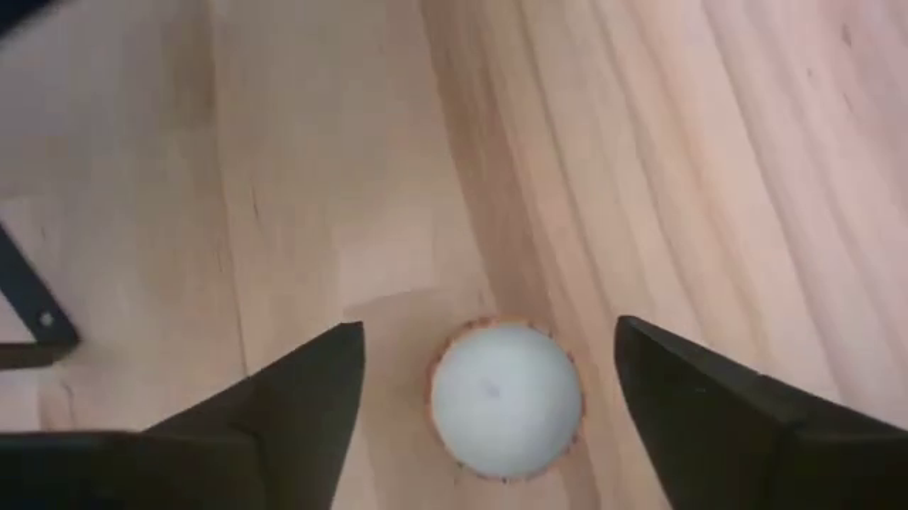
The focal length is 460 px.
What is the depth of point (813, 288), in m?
0.209
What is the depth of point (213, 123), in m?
0.226
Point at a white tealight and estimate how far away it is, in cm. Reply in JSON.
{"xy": [505, 400], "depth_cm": 16.9}
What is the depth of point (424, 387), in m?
0.202
